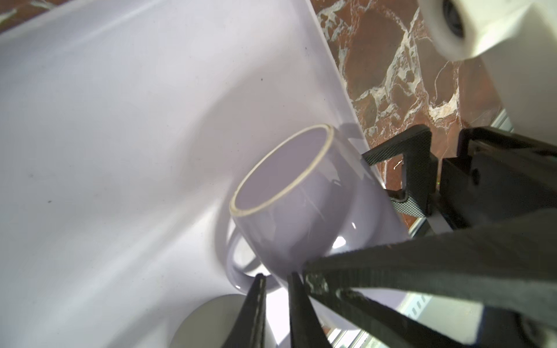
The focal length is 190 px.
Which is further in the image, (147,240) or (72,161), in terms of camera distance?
(147,240)

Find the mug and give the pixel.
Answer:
[301,216]

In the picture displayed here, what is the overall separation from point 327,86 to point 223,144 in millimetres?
98

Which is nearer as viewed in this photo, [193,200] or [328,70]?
[193,200]

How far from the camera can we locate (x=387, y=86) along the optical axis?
198 millimetres

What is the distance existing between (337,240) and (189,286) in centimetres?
12.0

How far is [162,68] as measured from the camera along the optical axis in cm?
11.8

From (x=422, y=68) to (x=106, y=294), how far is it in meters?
0.337

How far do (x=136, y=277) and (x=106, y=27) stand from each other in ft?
0.463

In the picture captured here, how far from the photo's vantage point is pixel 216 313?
5.72 inches

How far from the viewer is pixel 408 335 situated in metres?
0.071

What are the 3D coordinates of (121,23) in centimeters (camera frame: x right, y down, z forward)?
(-8.6, -7.7, 10.7)

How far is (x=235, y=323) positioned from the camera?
2.52 inches

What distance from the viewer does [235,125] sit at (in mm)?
141

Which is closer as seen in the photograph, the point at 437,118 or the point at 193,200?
the point at 193,200

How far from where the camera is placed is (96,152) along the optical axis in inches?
4.41

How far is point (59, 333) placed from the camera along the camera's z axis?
0.387 feet

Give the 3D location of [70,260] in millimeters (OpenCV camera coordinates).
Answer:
(-122, 48, 115)
